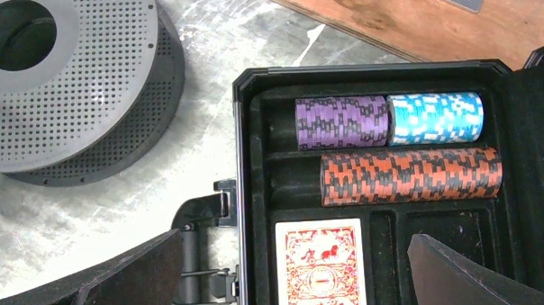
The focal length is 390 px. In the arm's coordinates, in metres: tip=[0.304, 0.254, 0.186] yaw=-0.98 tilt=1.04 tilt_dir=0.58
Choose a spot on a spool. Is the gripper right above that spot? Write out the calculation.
Spool: at (40, 43)
Where the gripper would land: (301, 251)
Gap right in the image ≈ -0.216 m
Gap up in the image ≈ 0.170 m
Image right, in the arm's axes = (cos(yaw), sin(yaw)) = (cos(-0.98), sin(-0.98)) = (0.557, -0.830)
Image up, in the arm's axes = (-sin(yaw), cos(yaw)) = (0.830, 0.557)
Move = gap right * image right + gap up * image up = -0.216 * (0.557, -0.830) + 0.170 * (0.830, 0.557) = (0.021, 0.274) m
Goal = tip + move = (0.304, 0.254) + (0.021, 0.274) = (0.325, 0.528) m
Distance to move = sqrt(0.021^2 + 0.274^2) = 0.275 m
Lined up (within 0.02 m)? 0.275 >= 0.02, so no
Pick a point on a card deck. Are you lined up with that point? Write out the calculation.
Card deck: at (320, 250)
Where the gripper would land: (301, 251)
Gap right in the image ≈ 0.015 m
Gap up in the image ≈ 0.001 m
Image right, in the arm's axes = (cos(yaw), sin(yaw)) = (cos(-0.98), sin(-0.98)) = (0.557, -0.830)
Image up, in the arm's axes = (-sin(yaw), cos(yaw)) = (0.830, 0.557)
Move = gap right * image right + gap up * image up = 0.015 * (0.557, -0.830) + 0.001 * (0.830, 0.557) = (0.009, -0.012) m
Goal = tip + move = (0.304, 0.254) + (0.009, -0.012) = (0.313, 0.242) m
Distance to move = sqrt(0.009^2 + (-0.012)^2) = 0.015 m
Lined up (within 0.02 m)? 0.015 < 0.02, so yes
